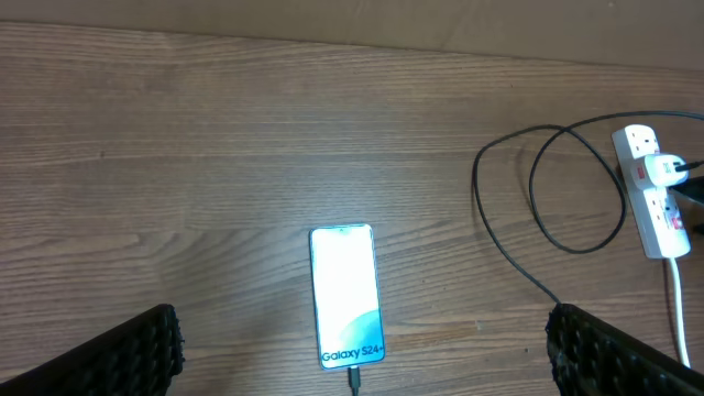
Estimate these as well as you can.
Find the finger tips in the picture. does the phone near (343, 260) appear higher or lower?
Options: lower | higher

higher

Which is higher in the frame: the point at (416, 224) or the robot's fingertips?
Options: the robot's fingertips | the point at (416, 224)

the point at (416, 224)

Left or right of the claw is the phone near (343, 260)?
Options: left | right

left

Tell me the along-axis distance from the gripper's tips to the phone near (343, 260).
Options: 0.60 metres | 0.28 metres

0.28 metres

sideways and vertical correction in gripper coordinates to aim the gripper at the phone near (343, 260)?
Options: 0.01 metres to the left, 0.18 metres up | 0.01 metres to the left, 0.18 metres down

0.01 metres to the left, 0.18 metres down

